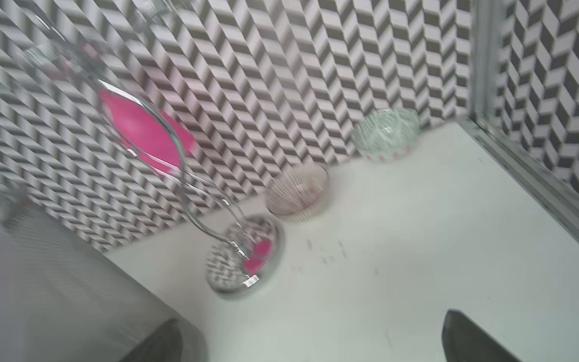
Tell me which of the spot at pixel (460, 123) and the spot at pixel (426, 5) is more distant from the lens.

spot at pixel (460, 123)

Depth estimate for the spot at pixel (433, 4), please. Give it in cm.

35.5

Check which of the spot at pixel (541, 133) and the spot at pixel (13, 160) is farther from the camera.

spot at pixel (13, 160)

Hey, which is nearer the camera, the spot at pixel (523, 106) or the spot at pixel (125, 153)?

spot at pixel (523, 106)

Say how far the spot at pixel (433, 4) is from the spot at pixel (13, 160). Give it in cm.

77.5

